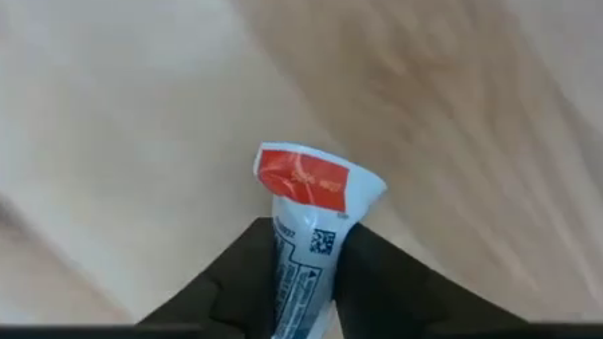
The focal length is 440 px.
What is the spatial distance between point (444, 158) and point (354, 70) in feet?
0.104

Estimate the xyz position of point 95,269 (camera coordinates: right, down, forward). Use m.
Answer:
(-0.062, 0.030, 0.126)

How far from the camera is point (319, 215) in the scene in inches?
3.52

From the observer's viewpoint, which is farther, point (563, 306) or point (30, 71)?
point (563, 306)

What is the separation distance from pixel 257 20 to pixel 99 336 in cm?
7.7

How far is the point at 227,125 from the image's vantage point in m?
0.106

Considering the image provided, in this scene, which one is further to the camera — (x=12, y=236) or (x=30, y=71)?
(x=12, y=236)

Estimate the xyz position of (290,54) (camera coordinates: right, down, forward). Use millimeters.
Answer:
(-3, -26, 98)

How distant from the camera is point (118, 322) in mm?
136

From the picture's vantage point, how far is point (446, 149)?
10.8cm

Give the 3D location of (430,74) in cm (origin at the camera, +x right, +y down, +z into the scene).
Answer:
(2.9, -2.2, 10.0)

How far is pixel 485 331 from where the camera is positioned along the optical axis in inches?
1.80

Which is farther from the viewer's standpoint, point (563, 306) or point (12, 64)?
point (563, 306)

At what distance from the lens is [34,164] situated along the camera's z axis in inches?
4.37

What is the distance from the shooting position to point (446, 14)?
0.094 m

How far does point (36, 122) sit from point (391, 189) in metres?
0.093

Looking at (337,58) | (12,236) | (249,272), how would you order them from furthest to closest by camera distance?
1. (12,236)
2. (337,58)
3. (249,272)

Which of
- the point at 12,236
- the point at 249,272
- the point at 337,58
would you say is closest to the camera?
the point at 249,272

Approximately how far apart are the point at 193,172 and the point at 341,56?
47 millimetres

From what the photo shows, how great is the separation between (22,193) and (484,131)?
0.402ft

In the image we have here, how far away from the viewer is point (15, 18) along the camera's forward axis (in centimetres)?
9.4

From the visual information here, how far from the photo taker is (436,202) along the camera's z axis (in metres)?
0.115

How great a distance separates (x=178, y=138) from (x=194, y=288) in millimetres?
51
